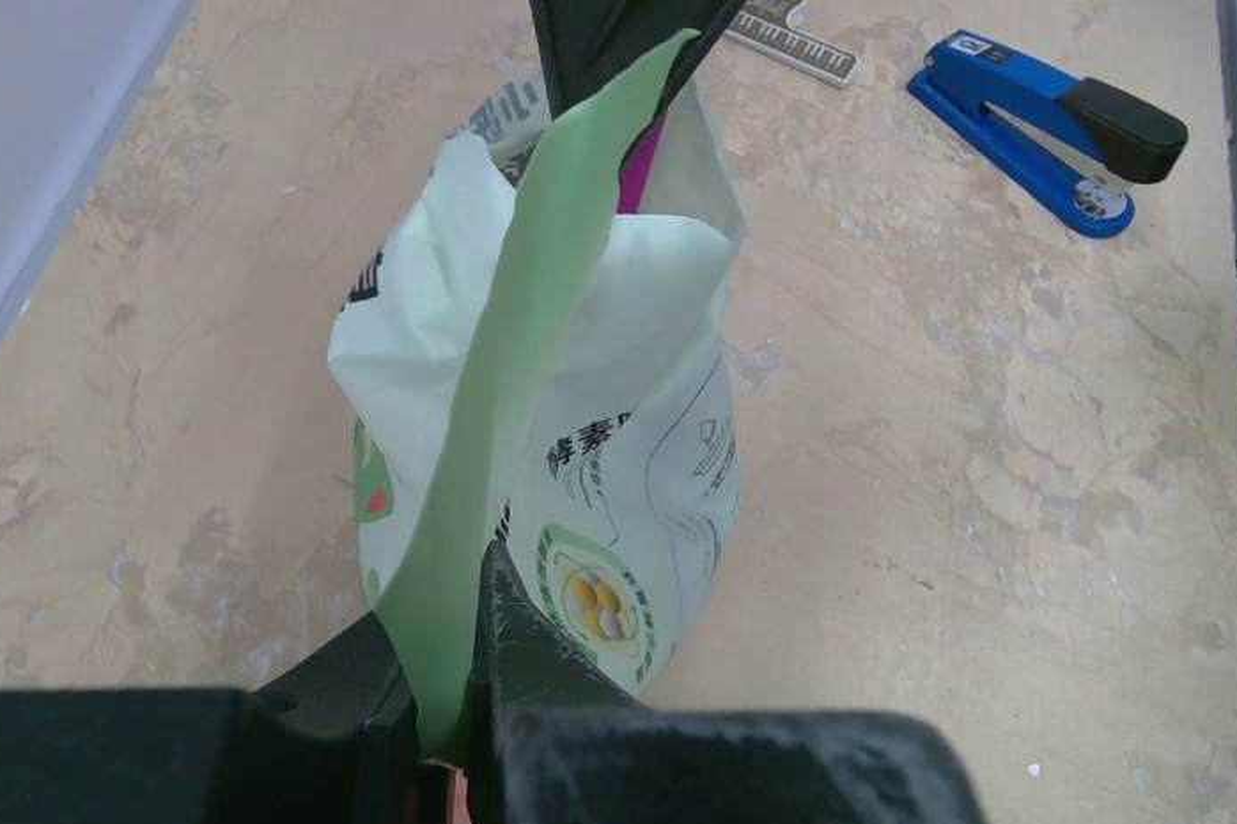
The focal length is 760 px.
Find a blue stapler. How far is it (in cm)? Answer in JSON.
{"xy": [1050, 124], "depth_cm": 41.9}
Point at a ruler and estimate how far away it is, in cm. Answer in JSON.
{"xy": [794, 39], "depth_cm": 50.6}
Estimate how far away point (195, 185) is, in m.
0.51
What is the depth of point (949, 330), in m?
0.42
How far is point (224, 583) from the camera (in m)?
0.40
